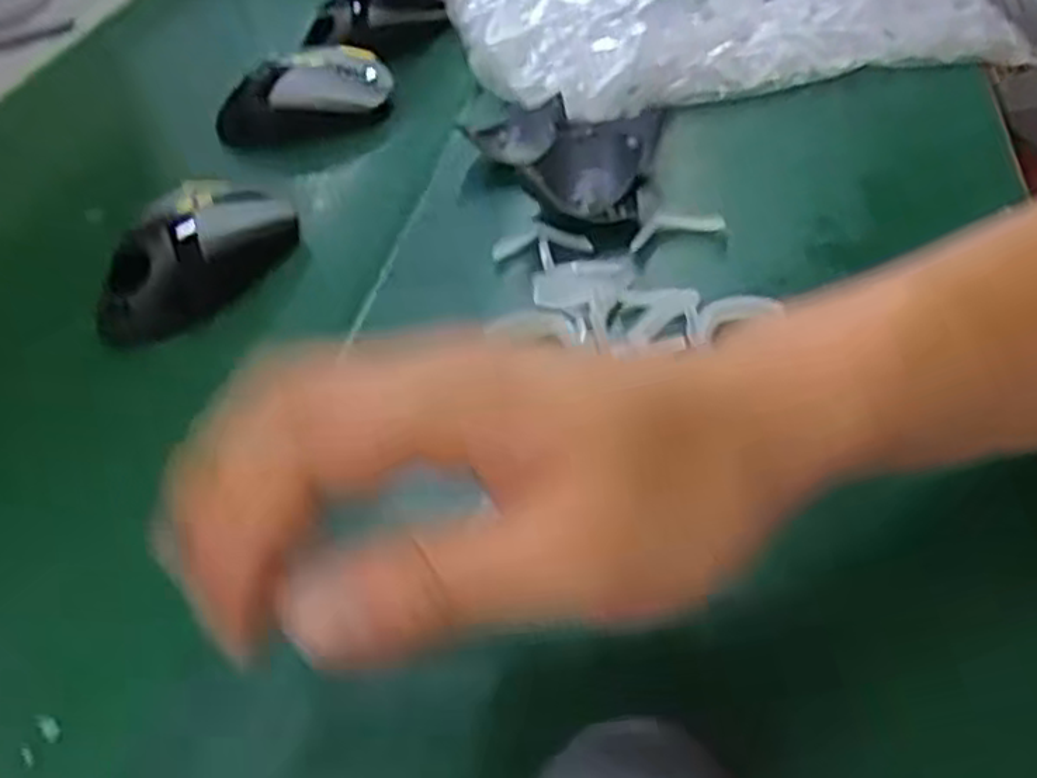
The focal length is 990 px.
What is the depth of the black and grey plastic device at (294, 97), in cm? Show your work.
Edge pixels: (216, 119), (395, 83)
Actual size ≈ 11.6 cm
Apparent size = sqrt((395 - 216)^2 + (119 - 83)^2) = 183 px
Distance from the camera = focal length * actual size / apparent size = 990 * 11.6 / 183 = 62.8 cm
